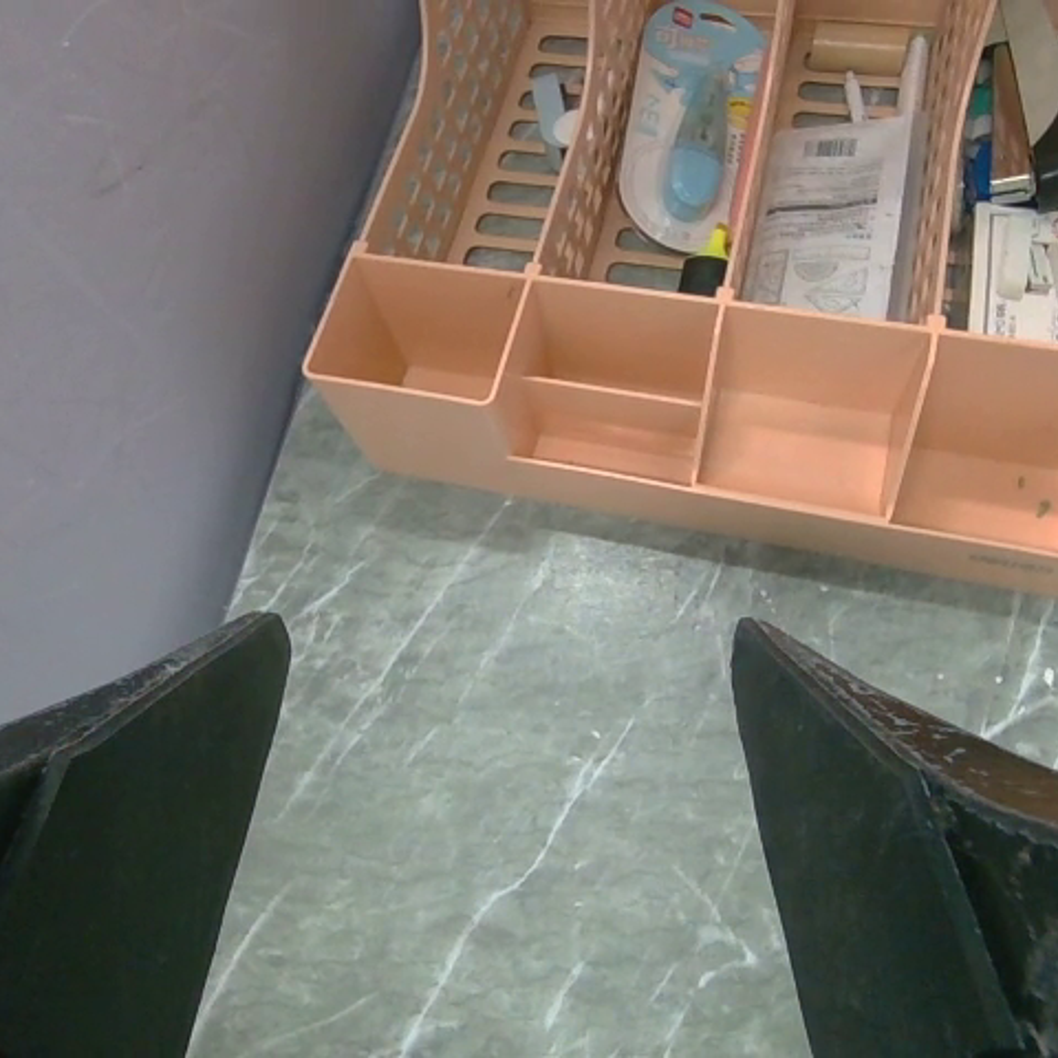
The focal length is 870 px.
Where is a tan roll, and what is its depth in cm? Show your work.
Pixel: (867, 49)
Endpoints: (811, 46), (905, 53)
Span in pixels = √((905 - 811)² + (53 - 46)²) = 94 px
Real span ≈ 5.0 cm
Depth = focal length × real span / span in pixels = 870 × 5.0 / 94 = 46.3 cm
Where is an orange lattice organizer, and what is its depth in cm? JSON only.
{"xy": [594, 406], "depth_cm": 38.1}
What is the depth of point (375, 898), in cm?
35.7
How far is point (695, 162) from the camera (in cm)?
43.4
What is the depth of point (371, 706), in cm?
38.8
